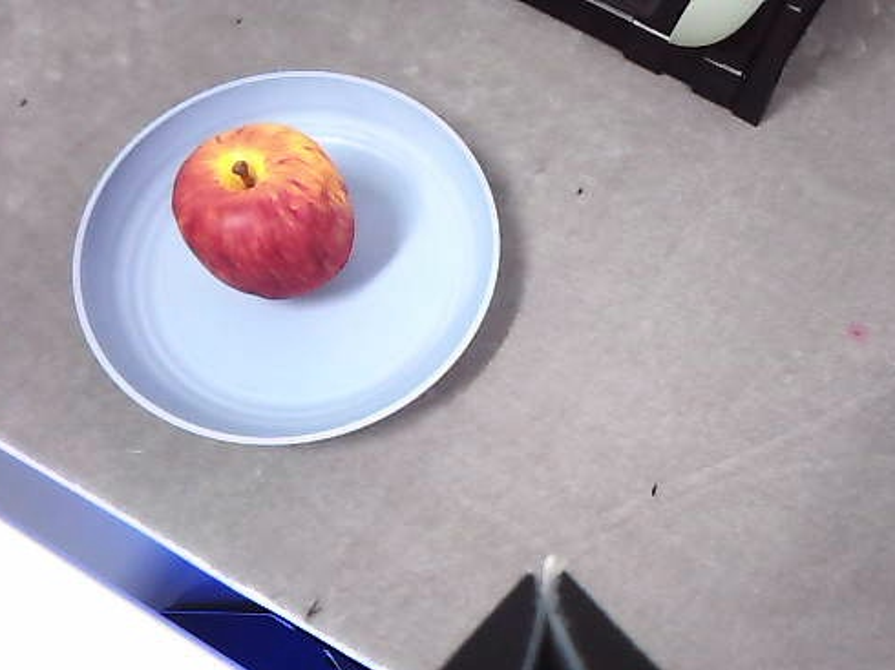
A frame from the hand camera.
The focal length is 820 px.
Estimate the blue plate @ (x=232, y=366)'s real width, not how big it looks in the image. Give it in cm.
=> 19.6 centimeters.
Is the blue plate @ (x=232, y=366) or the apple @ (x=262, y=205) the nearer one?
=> The apple.
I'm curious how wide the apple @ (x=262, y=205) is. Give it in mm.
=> 71 millimeters.
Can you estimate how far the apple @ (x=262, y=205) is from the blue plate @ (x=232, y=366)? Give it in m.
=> 0.091 meters.
